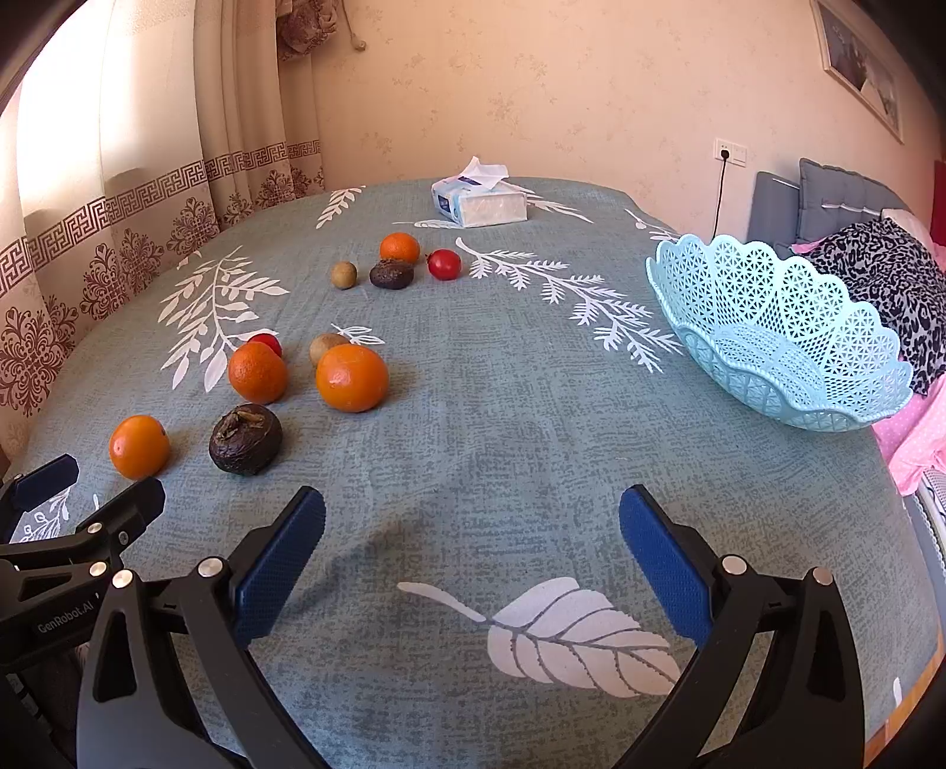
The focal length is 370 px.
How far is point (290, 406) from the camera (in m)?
0.196
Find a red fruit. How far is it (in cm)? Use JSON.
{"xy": [444, 265], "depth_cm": 30.4}
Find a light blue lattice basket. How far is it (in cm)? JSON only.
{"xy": [780, 335], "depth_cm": 21.8}
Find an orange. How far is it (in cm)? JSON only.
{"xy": [349, 372], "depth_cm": 18.1}
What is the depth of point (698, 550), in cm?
6.8
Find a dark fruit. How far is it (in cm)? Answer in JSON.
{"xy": [248, 436], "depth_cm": 15.0}
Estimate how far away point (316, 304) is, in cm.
29.7
